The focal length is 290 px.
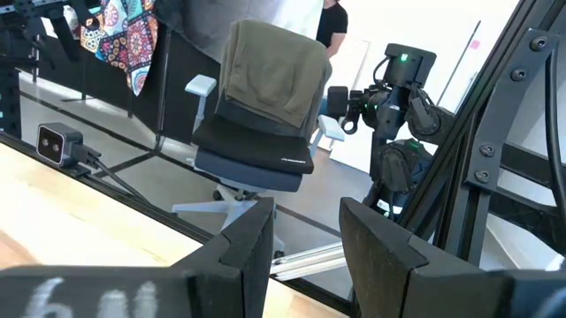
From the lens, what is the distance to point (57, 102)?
265.8cm

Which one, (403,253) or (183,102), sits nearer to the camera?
(403,253)

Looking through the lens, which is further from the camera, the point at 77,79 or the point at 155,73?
the point at 77,79

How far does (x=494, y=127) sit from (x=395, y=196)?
0.277 meters

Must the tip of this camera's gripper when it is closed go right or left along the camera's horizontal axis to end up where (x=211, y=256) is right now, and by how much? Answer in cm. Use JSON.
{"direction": "left", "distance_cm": 2.6}

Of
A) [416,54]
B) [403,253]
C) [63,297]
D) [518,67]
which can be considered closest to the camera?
[63,297]

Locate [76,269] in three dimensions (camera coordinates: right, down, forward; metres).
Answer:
(-0.025, 0.013, 0.035)

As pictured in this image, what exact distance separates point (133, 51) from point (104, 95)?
0.783 meters

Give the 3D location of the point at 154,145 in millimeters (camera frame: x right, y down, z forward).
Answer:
(-1119, -139, 2449)

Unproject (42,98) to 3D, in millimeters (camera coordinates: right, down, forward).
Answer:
(-2289, -594, 2670)

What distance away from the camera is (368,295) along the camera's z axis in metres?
0.080

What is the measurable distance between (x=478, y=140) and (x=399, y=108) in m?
0.241

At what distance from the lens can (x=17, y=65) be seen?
68.3 centimetres

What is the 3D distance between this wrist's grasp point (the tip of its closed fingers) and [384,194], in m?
0.424

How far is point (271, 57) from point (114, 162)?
1720mm

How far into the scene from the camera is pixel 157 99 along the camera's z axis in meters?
2.395

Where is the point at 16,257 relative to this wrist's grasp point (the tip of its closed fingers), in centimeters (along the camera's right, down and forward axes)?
(-25.2, 6.8, 14.6)

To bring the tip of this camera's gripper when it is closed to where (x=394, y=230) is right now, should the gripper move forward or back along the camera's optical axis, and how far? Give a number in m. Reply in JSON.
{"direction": "back", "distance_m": 0.033}

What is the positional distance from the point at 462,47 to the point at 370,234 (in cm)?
243.5

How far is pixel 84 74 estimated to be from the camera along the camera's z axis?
2.748 metres

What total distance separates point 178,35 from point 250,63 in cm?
155.0

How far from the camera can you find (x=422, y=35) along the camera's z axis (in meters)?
2.038

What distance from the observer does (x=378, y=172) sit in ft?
1.629

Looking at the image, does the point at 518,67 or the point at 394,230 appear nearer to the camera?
the point at 394,230

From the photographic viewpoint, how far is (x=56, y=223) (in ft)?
0.992

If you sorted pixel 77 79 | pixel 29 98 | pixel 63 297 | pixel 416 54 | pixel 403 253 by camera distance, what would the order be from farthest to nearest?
pixel 77 79
pixel 29 98
pixel 416 54
pixel 403 253
pixel 63 297

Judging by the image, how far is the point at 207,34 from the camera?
1933 millimetres
